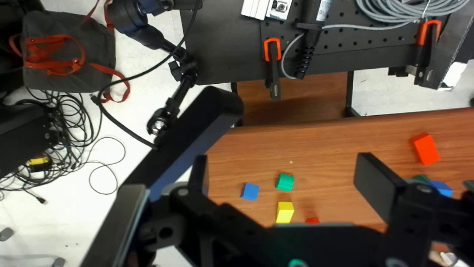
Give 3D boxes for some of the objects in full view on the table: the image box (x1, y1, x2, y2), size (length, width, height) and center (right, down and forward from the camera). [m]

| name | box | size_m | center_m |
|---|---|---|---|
| yellow block | [276, 202, 294, 224] | [0.057, 0.032, 0.016] | [0.105, 0.179, 0.601] |

